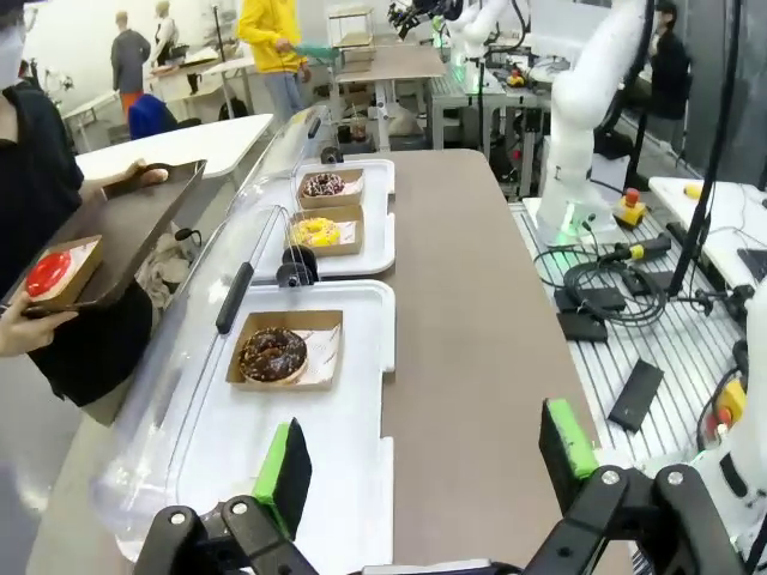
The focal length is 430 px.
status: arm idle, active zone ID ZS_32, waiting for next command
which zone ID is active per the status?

ZS_32

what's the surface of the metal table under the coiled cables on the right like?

Parallel lengthwise grooves

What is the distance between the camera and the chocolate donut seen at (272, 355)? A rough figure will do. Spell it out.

fifty-five centimetres

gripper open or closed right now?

Open

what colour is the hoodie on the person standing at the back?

The hoodie is yellow.

